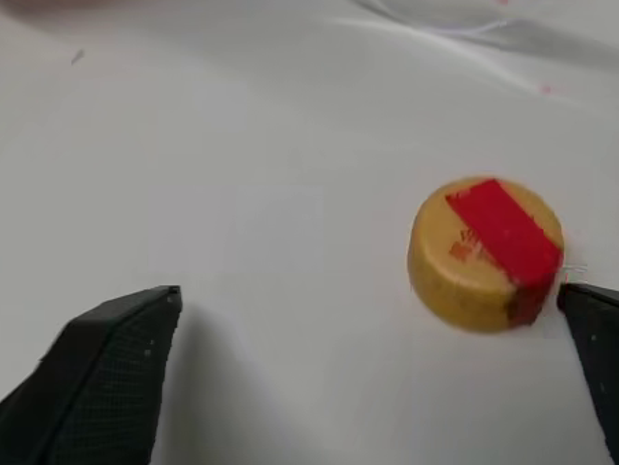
- what depth is point (357,456) at
Use a full sentence.
- The distance from the camera to point (357,456) is 95 mm.
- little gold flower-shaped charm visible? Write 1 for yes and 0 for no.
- 0
- Where along the depth axis is point (295,291), counting from the camera? Use a full sentence.
- The image puts point (295,291) at a depth of 113 mm.
